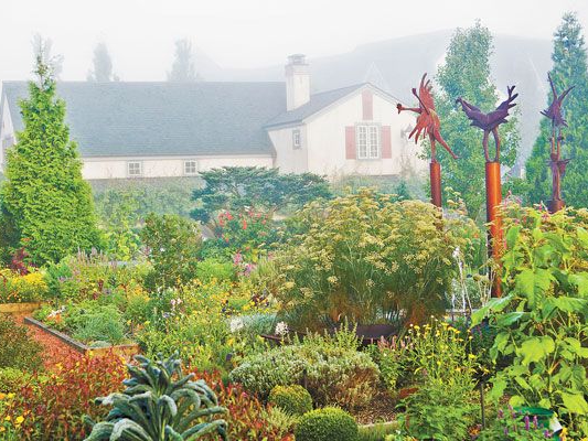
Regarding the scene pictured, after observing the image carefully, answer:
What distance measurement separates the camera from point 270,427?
531 cm

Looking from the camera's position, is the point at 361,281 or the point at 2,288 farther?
the point at 2,288

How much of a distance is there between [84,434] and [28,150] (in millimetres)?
10768

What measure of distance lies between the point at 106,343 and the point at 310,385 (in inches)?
130

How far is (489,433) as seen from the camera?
504cm

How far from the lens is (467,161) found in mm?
21816

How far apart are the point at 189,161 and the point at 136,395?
27.3 m

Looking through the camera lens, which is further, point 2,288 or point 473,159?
point 473,159

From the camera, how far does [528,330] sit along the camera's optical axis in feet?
19.5

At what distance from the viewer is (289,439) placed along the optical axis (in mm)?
5075

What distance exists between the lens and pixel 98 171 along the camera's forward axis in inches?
1201

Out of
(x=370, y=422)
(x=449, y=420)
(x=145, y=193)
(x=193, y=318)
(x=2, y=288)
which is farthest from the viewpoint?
(x=145, y=193)

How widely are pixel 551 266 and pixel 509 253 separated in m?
0.27

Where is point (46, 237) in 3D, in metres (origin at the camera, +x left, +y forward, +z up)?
(4.14, 14.84, -0.29)

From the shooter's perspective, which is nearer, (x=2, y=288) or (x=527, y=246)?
(x=527, y=246)

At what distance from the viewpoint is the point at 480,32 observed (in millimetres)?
22969

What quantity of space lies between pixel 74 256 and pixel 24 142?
249 centimetres

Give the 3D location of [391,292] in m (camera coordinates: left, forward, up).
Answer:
(-0.86, 7.92, -0.64)

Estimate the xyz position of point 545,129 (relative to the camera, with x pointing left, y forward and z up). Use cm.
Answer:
(-569, 2028, 206)

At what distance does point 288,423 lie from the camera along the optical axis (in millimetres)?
5633

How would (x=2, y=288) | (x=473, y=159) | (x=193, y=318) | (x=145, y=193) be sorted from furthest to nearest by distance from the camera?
(x=145, y=193) → (x=473, y=159) → (x=2, y=288) → (x=193, y=318)

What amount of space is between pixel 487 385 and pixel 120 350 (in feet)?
11.9

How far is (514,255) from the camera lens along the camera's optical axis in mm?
5476
